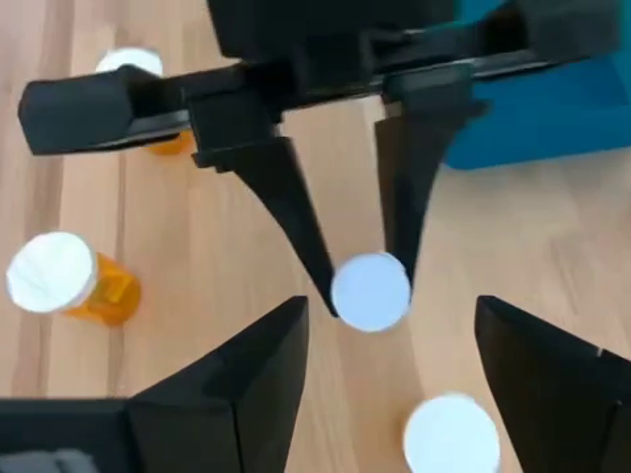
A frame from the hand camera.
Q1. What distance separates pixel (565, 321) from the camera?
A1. 26.8 centimetres

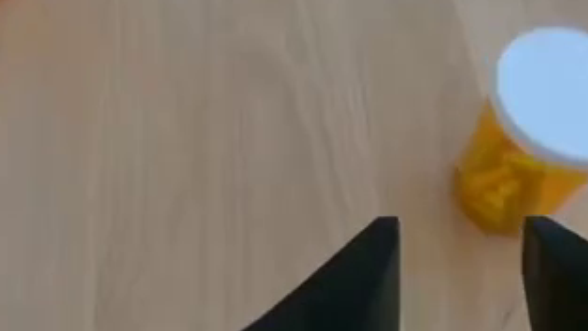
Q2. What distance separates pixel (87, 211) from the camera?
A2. 21.1 centimetres

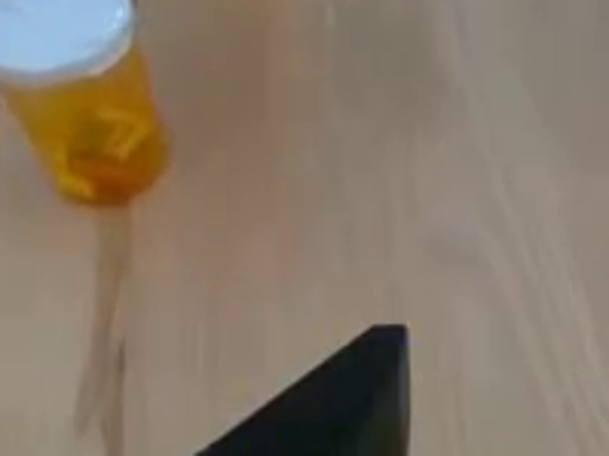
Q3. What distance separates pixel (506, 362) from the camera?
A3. 28.7 centimetres

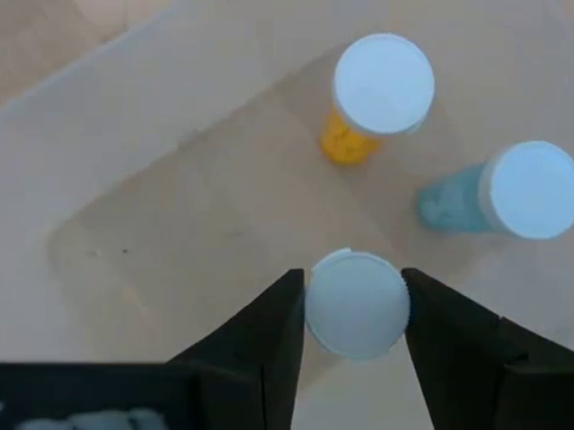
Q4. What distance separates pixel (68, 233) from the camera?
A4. 15.6 centimetres

